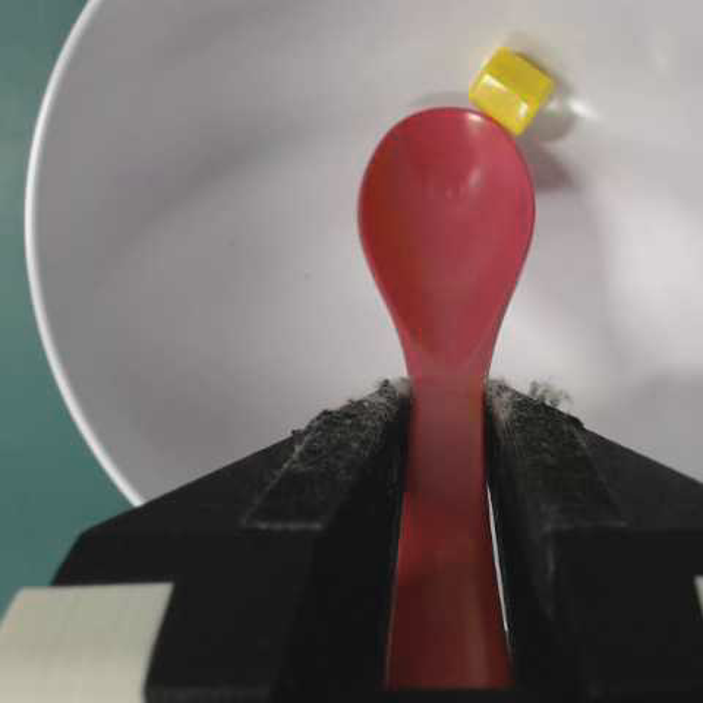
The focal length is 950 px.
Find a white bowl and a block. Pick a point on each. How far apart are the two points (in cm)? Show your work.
White bowl: at (210, 311), depth ≈ 22.8 cm
Block: at (508, 91), depth ≈ 22.2 cm
Gap in the image plane ≈ 8.8 cm
Depth gap = 22.8 − 22.2 = 0.6 cm
Distance = √(gap in the image plane² + depth gap²) = √(8.8² + 0.6²) = 8.8 cm
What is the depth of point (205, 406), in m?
0.220
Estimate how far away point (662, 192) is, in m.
0.221
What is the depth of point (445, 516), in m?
0.154
